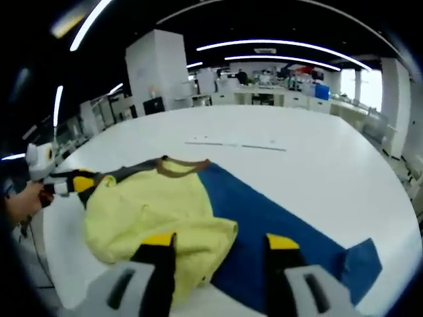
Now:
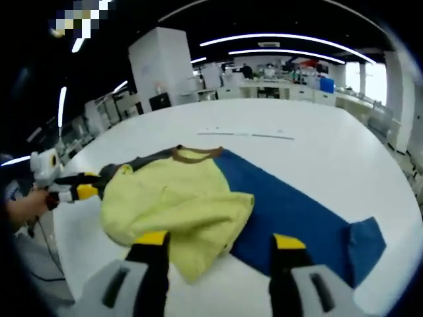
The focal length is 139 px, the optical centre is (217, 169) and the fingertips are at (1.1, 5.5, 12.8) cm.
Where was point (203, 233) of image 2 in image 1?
[182, 262]
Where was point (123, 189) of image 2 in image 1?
[106, 203]
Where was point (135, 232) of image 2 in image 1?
[113, 254]
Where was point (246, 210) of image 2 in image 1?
[228, 240]
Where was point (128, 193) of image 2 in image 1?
[110, 207]
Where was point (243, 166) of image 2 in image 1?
[229, 183]
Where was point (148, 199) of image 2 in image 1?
[128, 218]
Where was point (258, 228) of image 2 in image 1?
[241, 257]
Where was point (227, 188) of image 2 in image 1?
[209, 211]
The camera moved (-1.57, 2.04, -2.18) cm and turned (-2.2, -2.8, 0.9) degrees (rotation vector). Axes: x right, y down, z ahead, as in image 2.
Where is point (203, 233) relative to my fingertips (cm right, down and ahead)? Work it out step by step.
Same point in image 1: (182, 262)
Lens distortion: too large to triangulate
Depth by eye ~ 15.4 cm
Right of the camera ~ -1.6 cm
Down from the camera ~ 7.6 cm
Offset = (right, down, depth) - fingertips = (-1.6, 7.6, 15.4) - (1.1, 5.5, 12.8) = (-2.7, 2.1, 2.6) cm
If I closed now, would that point be between the fingertips? no
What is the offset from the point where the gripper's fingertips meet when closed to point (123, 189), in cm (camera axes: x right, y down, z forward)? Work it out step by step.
Same point in image 1: (106, 203)
Lens distortion: too large to triangulate
Depth by eye ~ 23.4 cm
Right of the camera ~ -19.0 cm
Down from the camera ~ 4.1 cm
Offset = (right, down, depth) - fingertips = (-19.0, 4.1, 23.4) - (1.1, 5.5, 12.8) = (-20.1, -1.4, 10.6) cm
If I closed now, would that point be between the fingertips? no
